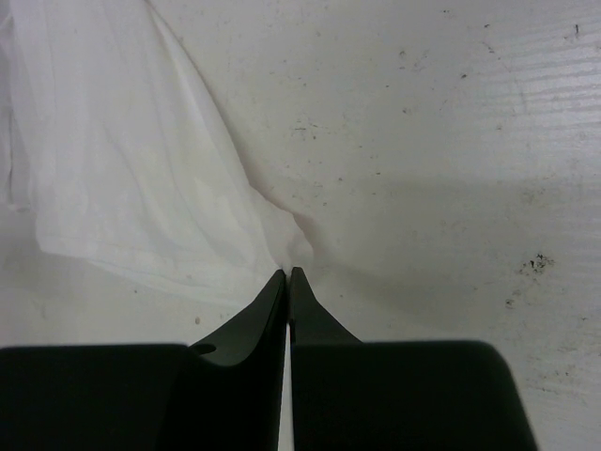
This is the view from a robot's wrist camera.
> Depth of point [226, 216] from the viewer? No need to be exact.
216 mm.
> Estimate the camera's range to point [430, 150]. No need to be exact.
150 mm.
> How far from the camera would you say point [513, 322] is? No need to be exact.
142 mm.
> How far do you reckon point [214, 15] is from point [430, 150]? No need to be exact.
143 mm.
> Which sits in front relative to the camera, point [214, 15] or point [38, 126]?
Point [214, 15].
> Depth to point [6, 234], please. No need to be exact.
419 mm.
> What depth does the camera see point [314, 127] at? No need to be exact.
178 mm.
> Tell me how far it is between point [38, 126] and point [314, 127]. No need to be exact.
300 mm.
